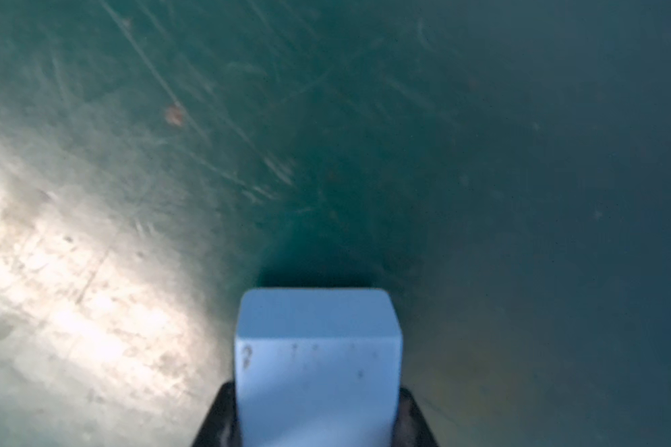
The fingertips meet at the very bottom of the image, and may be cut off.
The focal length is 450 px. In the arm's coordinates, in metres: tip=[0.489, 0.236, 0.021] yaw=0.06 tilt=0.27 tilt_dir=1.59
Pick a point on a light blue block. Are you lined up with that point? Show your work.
Light blue block: pixel (319, 342)
Where the gripper would land: (315, 436)
Gap right in the image ~ 0.000 m
Gap up in the image ~ 0.027 m
Image right, in the arm's axes = (cos(yaw), sin(yaw)) = (cos(0.06), sin(0.06)) = (0.998, 0.060)
Image up, in the arm's axes = (-sin(yaw), cos(yaw)) = (-0.060, 0.998)
Move = gap right * image right + gap up * image up = 0.000 * (0.998, 0.060) + 0.027 * (-0.060, 0.998) = (-0.002, 0.027) m
Target = tip + move = (0.489, 0.236) + (-0.002, 0.027) = (0.487, 0.263) m
Distance to move = sqrt((-0.002)**2 + 0.027**2) = 0.027 m
Lined up (within 0.02 m)? 0.027 >= 0.02, so no
